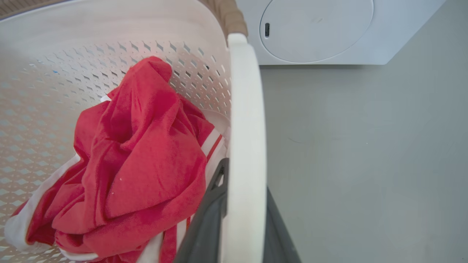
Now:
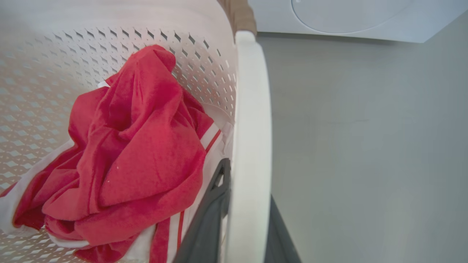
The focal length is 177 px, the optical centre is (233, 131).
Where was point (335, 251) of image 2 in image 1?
out of view
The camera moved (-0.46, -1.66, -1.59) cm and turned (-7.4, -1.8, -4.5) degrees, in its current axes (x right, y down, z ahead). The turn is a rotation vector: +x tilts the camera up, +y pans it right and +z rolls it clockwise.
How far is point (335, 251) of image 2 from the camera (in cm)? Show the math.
Same point in image 1: out of view, so can't triangulate
Estimated depth ≈ 19.1 cm
